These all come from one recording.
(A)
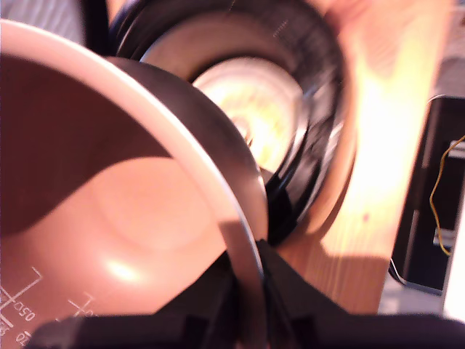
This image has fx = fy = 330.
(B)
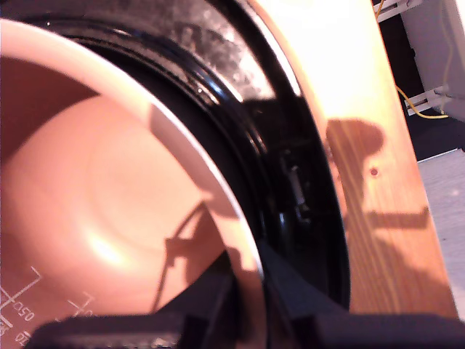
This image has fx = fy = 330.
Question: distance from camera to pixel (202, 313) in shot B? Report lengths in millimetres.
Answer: 80

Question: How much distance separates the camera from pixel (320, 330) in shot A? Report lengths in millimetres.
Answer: 55

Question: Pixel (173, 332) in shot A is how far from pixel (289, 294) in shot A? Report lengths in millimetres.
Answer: 41

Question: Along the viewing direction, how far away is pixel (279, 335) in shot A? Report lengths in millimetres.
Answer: 88

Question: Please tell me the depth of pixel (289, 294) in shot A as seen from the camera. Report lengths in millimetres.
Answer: 87

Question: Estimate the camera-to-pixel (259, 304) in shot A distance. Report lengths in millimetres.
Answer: 101

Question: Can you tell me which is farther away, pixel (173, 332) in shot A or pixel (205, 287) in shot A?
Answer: pixel (205, 287) in shot A

